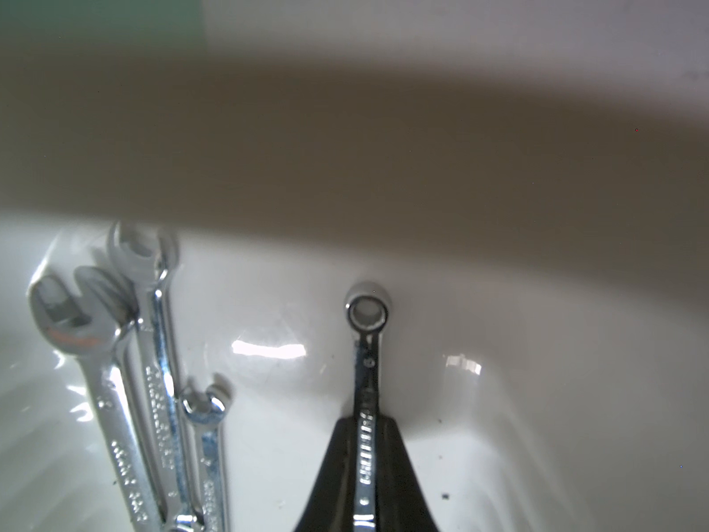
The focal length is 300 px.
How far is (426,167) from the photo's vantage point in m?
0.068

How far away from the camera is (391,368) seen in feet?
0.283

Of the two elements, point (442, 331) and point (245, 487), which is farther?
point (245, 487)

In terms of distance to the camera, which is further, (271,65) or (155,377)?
(155,377)

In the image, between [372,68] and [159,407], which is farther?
[159,407]

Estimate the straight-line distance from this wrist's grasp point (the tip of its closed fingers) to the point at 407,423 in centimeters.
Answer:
1.6

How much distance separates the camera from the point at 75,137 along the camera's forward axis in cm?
6.7

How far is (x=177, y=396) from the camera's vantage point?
9.4 centimetres

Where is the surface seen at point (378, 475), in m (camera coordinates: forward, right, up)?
(0.073, 0.006, -0.048)

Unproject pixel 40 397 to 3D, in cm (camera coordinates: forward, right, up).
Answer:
(9.4, -9.9, -3.9)

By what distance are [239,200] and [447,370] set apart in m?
0.071

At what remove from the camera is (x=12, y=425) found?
91mm

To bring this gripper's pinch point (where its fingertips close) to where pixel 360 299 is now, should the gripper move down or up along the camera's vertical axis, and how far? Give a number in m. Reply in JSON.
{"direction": "up", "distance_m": 0.042}

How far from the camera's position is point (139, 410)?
98mm

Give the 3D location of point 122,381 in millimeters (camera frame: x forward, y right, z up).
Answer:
(92, -71, -33)

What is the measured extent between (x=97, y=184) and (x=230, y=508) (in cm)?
11.2

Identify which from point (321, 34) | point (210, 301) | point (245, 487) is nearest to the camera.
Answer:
point (321, 34)

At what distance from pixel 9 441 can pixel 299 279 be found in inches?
4.00

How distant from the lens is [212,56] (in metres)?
0.062

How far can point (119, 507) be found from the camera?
0.115 metres

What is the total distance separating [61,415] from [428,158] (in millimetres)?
135

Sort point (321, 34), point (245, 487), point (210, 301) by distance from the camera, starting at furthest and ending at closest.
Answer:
point (245, 487) → point (210, 301) → point (321, 34)

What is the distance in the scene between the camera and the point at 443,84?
0.062 metres

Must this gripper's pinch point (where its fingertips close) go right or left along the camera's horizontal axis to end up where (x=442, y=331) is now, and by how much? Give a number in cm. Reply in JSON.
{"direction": "right", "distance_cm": 2.3}

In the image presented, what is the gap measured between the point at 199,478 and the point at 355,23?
0.137 metres

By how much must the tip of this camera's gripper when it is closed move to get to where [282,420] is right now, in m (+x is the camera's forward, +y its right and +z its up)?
(0.001, -0.025, 0.004)
